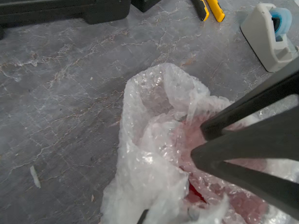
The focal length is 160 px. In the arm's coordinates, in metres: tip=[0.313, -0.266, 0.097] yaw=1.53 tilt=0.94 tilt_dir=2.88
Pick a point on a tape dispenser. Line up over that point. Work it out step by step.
Tape dispenser: at (264, 36)
Spot straight below the gripper: (144, 217)
Offset right in the image ≈ 0.204 m
Offset up in the image ≈ 0.289 m
Image right, in the arm's axes = (cos(yaw), sin(yaw)) = (cos(1.53), sin(1.53)) = (0.041, 0.999)
Image up, in the arm's axes = (-sin(yaw), cos(yaw)) = (-0.999, 0.041)
Move = offset right × image right + offset up × image up = 0.204 × (0.041, 0.999) + 0.289 × (-0.999, 0.041) = (-0.280, 0.216) m
Goal = tip + move = (0.313, -0.266) + (-0.280, 0.216) = (0.033, -0.050) m
Length of the move = √((-0.280)² + 0.216²) = 0.354 m
Lined up before the move (within 0.02 m)? 0.354 ≥ 0.02, so no
